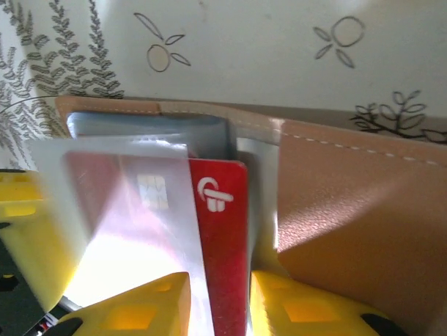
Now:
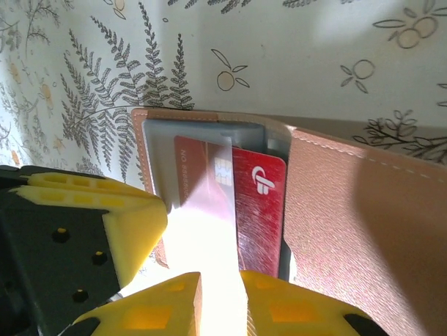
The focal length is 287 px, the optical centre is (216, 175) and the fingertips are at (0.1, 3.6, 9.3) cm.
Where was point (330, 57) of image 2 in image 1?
[298, 16]
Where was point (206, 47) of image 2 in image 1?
[127, 10]
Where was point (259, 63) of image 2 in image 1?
[200, 30]
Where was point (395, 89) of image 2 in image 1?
[396, 60]
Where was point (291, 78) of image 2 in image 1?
[245, 49]
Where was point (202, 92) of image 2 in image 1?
[131, 75]
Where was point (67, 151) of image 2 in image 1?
out of view
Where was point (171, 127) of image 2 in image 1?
[103, 123]
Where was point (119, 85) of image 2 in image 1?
[31, 69]
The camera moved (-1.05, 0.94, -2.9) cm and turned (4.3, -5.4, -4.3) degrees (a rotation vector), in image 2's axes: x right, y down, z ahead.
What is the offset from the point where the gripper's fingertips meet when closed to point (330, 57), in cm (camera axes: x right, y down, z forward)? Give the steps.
Match in image 1: (298, 16)
Lens distortion: small
Corrected for the turn = (298, 16) rotated by (-4.3, 5.4, 4.3) degrees = (335, 46)
Disparity in y = 46 - 57 = -11 px
Pixels from centre = 46 - 175 = -129 px
Depth = (focal length × move down - pixels from centre × move ahead) / disparity = (287 × 0.94 - (-129) × (-2.9)) / (-11) = (269.78 - 374.1) / (-11) = -104.32 / (-11) = 9.5 cm
Right of the camera = (x - centre x) × depth / focal length = (330 - 216) × 9.5 / 287 = 3.8 cm
Down from the camera = (y - centre y) × depth / focal length = (57 - 175) × 9.5 / 287 = -3.9 cm
Offset = (right, down, depth) - fingertips = (3.8, -3.9, 9.5) - (0.1, 3.6, 9.3) = (3.7, -7.5, 0.2) cm
Between the fingers? no
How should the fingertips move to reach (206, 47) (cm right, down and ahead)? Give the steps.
Match in image 1: (127, 10)
Lens distortion: small
Corrected for the turn = (127, 10) rotated by (-4.3, 5.4, 4.3) degrees = (170, 36)
Disparity in x = 170 - 206 = -36 px
Pixels from centre = 170 - 216 = -46 px
Depth = (focal length × move right - pixels from centre × move ahead) / disparity = (287 × (-1.05) - (-46) × (-2.9)) / (-36) = (-301.35 - 133.4) / (-36) = -434.75 / (-36) = 12.1 cm
Right of the camera = (x - centre x) × depth / focal length = (206 - 216) × 12.1 / 287 = -0.4 cm
Down from the camera = (y - centre y) × depth / focal length = (47 - 175) × 12.1 / 287 = -5.4 cm
Offset = (right, down, depth) - fingertips = (-0.4, -5.4, 12.1) - (0.1, 3.6, 9.3) = (-0.5, -9.0, 2.8) cm
Between the fingers? no
